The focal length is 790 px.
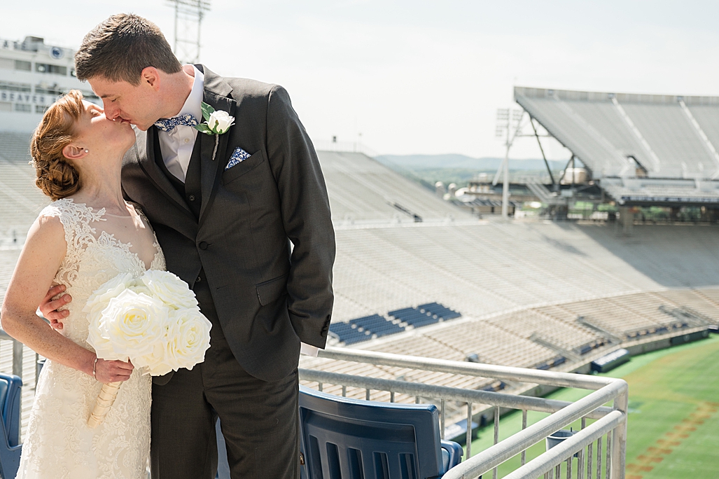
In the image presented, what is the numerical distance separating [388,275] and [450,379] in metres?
10.9

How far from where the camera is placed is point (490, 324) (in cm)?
2651

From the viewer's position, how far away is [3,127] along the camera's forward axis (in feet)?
142

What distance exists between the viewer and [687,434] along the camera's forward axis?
19061 millimetres

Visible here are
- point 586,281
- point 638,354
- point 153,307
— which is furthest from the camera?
point 586,281

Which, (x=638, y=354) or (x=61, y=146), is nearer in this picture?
(x=61, y=146)

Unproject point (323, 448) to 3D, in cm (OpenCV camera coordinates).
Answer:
(-12, 68, 258)

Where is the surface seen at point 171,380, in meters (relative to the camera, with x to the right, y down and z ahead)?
(-0.55, 0.41, 2.32)

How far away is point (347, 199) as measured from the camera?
4314cm

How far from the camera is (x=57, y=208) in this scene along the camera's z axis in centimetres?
230

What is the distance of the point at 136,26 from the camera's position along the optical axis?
209 cm

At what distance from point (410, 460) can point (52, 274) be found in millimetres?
1192

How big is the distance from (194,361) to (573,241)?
130ft

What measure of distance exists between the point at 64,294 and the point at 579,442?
1.63 metres

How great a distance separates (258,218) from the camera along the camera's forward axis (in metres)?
2.22

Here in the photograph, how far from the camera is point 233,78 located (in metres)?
2.35

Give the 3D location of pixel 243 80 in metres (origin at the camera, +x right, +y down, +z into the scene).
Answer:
(-0.35, -0.47, 2.34)

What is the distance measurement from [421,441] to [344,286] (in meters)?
25.1

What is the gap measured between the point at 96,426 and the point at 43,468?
0.21 meters

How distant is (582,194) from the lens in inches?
1703

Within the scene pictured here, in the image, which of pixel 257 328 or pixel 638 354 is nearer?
pixel 257 328

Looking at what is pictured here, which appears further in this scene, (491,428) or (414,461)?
(491,428)

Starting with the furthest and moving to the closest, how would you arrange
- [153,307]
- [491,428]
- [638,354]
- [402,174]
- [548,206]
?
[402,174] → [548,206] → [638,354] → [491,428] → [153,307]
